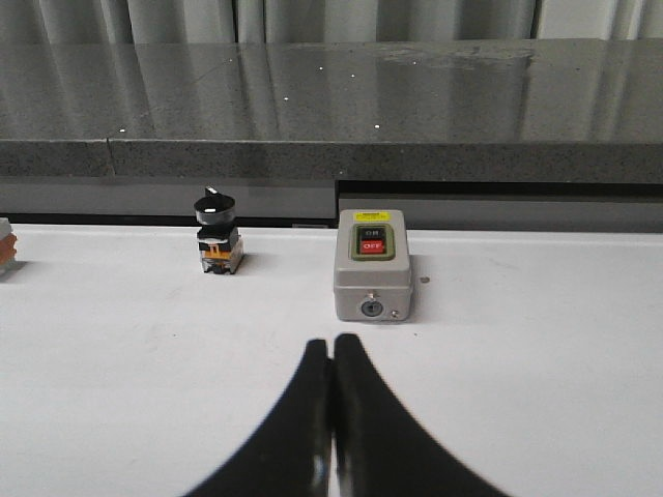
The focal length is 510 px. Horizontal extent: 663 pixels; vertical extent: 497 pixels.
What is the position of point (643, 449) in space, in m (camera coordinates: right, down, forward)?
(0.178, 0.121, 0.290)

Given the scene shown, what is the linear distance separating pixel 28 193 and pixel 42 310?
0.627 ft

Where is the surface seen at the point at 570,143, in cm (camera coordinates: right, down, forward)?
(21.7, -8.3, 46.0)

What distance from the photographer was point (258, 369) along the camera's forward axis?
35.7 cm

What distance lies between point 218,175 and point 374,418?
452 mm

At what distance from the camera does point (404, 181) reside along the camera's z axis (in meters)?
0.505

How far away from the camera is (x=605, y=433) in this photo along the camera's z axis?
30.1cm

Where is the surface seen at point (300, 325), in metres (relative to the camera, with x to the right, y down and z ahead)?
(-0.021, 0.069, 0.396)

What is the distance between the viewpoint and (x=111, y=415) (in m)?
0.323

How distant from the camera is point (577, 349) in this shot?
364mm

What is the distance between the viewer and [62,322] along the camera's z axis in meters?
0.407

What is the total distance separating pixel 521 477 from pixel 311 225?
32.4 cm

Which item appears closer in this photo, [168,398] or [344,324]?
[168,398]

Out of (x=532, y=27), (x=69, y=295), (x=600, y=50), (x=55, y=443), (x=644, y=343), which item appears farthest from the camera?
(x=532, y=27)

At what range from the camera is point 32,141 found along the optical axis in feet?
1.661

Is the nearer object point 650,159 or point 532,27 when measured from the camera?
point 650,159

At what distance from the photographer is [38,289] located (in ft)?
1.474

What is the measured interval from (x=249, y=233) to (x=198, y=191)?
2.71 inches

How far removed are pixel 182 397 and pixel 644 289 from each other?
14.67 inches

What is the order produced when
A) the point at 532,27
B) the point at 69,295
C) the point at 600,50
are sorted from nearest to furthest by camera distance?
the point at 69,295 → the point at 600,50 → the point at 532,27

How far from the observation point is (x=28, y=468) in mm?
291

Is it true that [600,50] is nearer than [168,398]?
No

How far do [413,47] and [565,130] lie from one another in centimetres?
52.2
